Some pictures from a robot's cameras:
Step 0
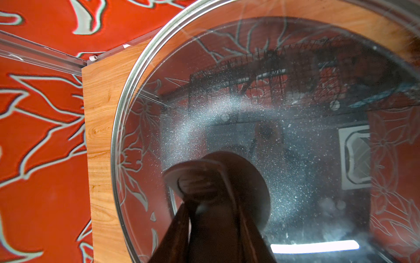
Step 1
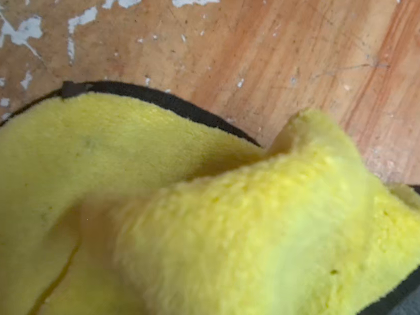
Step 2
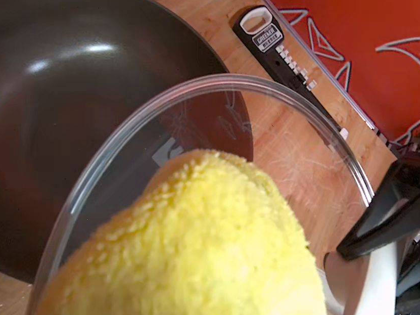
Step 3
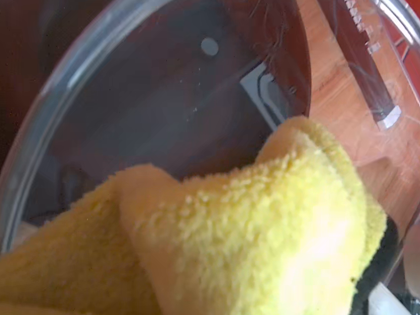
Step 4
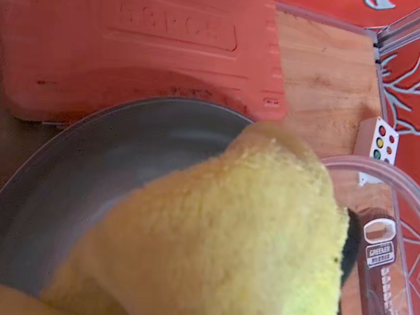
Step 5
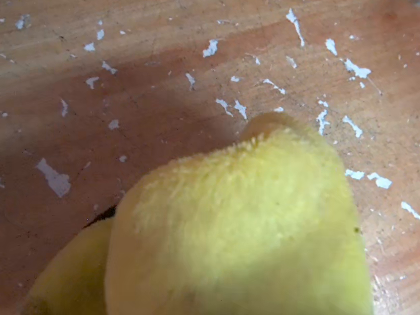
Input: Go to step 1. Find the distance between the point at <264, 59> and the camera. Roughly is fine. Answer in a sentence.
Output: The point at <264, 59> lies at roughly 0.14 metres from the camera.
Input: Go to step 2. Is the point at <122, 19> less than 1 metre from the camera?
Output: Yes.
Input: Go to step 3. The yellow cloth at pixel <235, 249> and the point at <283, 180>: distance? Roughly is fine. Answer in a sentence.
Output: The direct distance between the yellow cloth at pixel <235, 249> and the point at <283, 180> works out to 0.02 metres.
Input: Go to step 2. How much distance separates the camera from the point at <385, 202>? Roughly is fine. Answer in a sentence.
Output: The estimated depth of the point at <385, 202> from the camera is 0.22 metres.
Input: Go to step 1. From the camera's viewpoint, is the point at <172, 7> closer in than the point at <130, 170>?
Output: No.
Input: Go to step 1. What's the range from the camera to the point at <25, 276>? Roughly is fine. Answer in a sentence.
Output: From the lens, the point at <25, 276> is about 0.12 metres away.
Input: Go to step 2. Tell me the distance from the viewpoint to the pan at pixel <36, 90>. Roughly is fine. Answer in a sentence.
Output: The depth of the pan at pixel <36, 90> is 0.39 metres.
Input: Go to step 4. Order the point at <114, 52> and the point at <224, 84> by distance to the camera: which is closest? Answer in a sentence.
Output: When the point at <114, 52> and the point at <224, 84> are compared by distance to the camera, the closer is the point at <114, 52>.
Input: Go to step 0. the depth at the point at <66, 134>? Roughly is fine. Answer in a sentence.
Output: The camera is separated from the point at <66, 134> by 0.37 metres.
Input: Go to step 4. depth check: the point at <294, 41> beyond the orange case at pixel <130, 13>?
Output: Yes.
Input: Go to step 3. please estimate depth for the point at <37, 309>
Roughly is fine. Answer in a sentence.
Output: In camera coordinates, the point at <37, 309> has a depth of 0.09 metres.
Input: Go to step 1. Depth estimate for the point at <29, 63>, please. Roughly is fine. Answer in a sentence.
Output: By my estimate, the point at <29, 63> is 0.14 metres from the camera.
